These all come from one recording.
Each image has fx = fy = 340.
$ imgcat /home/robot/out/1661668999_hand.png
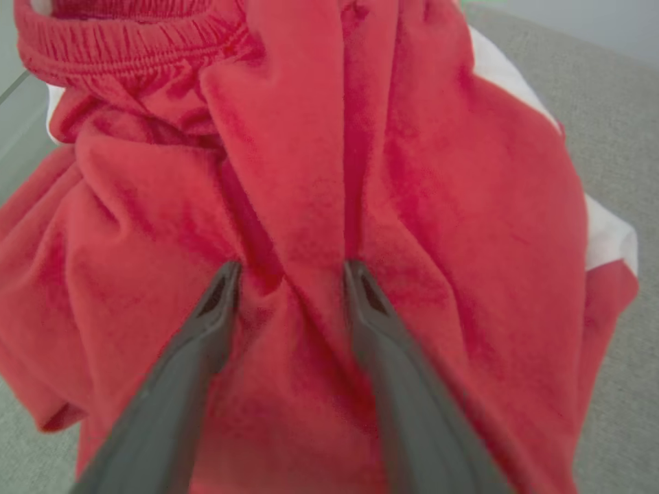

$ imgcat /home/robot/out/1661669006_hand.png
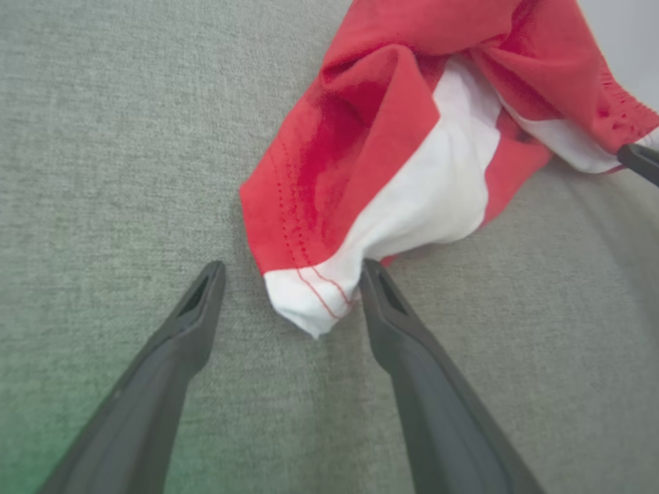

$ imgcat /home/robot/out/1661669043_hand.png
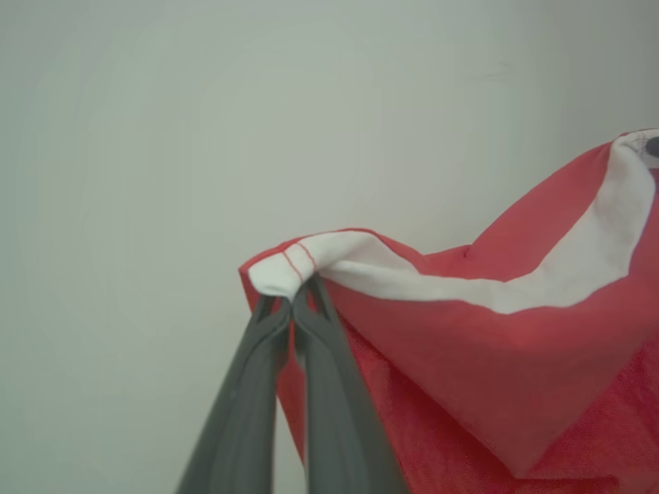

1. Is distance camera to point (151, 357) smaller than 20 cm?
No.
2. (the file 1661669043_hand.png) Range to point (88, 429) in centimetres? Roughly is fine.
31
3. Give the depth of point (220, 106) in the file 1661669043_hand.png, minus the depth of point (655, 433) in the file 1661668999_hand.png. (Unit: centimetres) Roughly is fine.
24
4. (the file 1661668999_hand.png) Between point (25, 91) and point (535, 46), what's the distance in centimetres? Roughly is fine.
84
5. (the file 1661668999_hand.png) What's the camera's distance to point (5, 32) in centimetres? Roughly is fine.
52
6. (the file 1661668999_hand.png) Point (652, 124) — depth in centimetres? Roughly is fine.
22
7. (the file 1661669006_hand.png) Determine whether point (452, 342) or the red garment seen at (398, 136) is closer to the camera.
red garment seen at (398, 136)
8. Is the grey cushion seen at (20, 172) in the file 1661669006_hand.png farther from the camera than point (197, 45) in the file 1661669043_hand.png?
No.
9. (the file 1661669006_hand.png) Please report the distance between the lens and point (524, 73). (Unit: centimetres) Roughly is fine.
15
